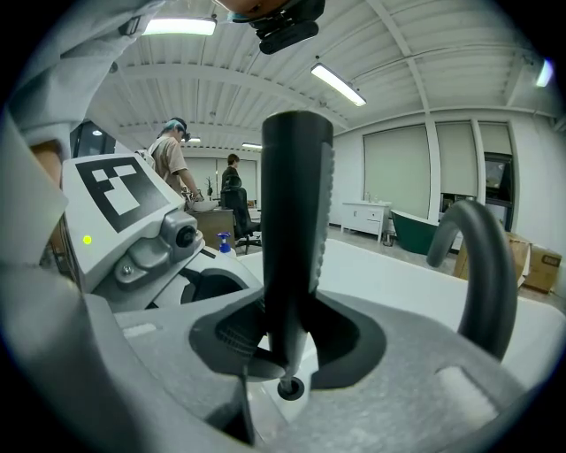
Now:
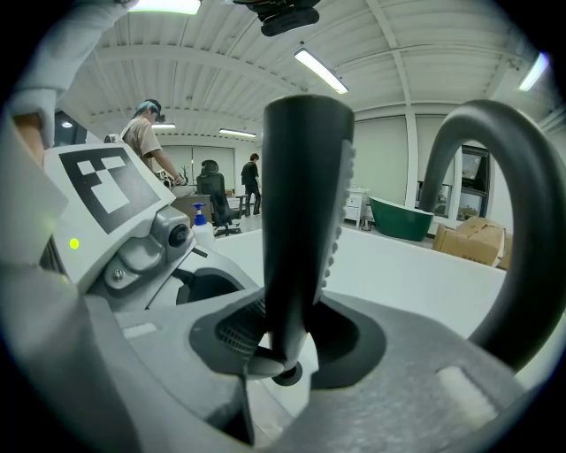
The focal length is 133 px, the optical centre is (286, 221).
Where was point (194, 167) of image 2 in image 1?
[218, 178]
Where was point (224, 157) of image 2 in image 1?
[246, 169]
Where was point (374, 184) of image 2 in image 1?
[397, 197]
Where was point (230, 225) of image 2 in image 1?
[251, 236]
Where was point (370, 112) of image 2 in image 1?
[389, 123]
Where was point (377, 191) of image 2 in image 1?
[399, 204]
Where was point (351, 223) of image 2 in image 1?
[372, 237]
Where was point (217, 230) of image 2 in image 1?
[239, 241]
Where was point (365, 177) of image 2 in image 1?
[388, 190]
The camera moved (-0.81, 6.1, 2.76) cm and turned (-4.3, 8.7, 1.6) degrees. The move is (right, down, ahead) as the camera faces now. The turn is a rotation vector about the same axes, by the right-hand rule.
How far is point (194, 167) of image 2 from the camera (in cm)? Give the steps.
Match in image 1: (218, 178)
Lens distortion: too large to triangulate
Depth by eye ≈ 420.7 cm
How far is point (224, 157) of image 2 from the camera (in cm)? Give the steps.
Match in image 1: (246, 169)
Lens distortion: too large to triangulate
Depth by eye ≈ 469.4 cm
